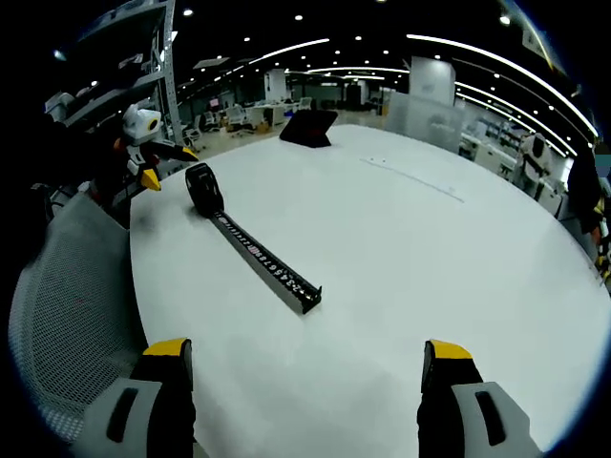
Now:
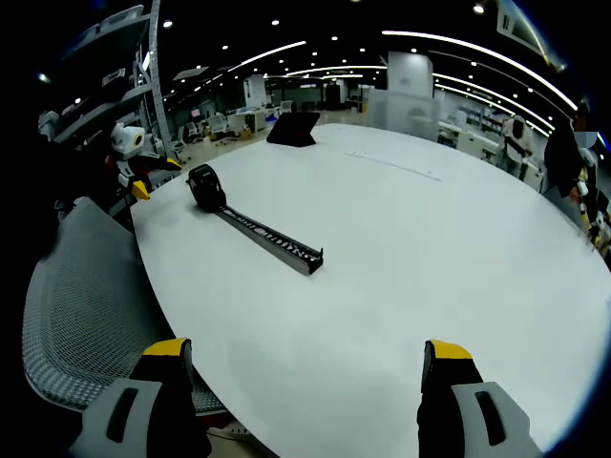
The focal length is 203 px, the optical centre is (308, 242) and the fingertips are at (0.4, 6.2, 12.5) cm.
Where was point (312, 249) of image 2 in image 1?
[310, 284]
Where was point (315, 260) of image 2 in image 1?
[311, 298]
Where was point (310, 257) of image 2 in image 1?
[306, 293]
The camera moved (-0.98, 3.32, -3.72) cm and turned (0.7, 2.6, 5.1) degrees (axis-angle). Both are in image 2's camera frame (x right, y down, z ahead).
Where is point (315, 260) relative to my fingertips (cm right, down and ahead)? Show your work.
Match in image 1: (311, 298)
Lens distortion: small
With the camera's turn undone = (311, 298) rotated by (-0.7, -2.6, -5.1) degrees = (307, 301)
Disparity in y = 301 - 260 = 41 px
Pixels from centre = 301 - 242 = 59 px
Depth = (focal length * move down - pixels from centre * move ahead) / disparity = (203 * 3.32 - 59 * (-3.72)) / 41 = (673.96 - (-219.48)) / 41 = 893.44 / 41 = 21.8 cm
Right of the camera = (x - centre x) * depth / focal length = (315 - 308) * 21.8 / 203 = 0.8 cm
Down from the camera = (y - centre y) * depth / focal length = (260 - 242) * 21.8 / 203 = 1.9 cm
From the fingertips = (right, down, depth) - fingertips = (0.8, 1.9, 21.8) - (0.4, 6.2, 12.5) = (0.4, -4.3, 9.3) cm
If I closed now, would that point be between the fingertips? no
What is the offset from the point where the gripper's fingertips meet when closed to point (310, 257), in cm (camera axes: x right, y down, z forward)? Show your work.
Match in image 1: (306, 293)
Lens distortion: small
With the camera's turn undone = (306, 293) rotated by (-0.7, -2.6, -5.1) degrees = (301, 296)
Disparity in y = 296 - 257 = 39 px
Pixels from centre = 296 - 242 = 54 px
Depth = (focal length * move down - pixels from centre * move ahead) / disparity = (203 * 3.32 - 54 * (-3.72)) / 39 = (673.96 - (-200.88)) / 39 = 874.84 / 39 = 22.4 cm
Right of the camera = (x - centre x) * depth / focal length = (310 - 308) * 22.4 / 203 = 0.2 cm
Down from the camera = (y - centre y) * depth / focal length = (257 - 242) * 22.4 / 203 = 1.7 cm
From the fingertips = (right, down, depth) - fingertips = (0.2, 1.7, 22.4) - (0.4, 6.2, 12.5) = (-0.2, -4.5, 9.9) cm
If I closed now, would that point be between the fingertips? no
